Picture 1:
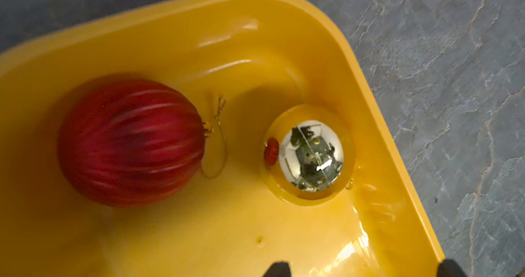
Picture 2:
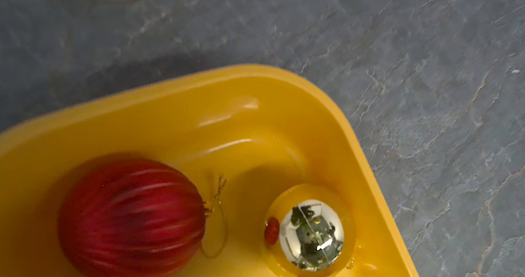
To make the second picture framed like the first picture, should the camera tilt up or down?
Down
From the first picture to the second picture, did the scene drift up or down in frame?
Down
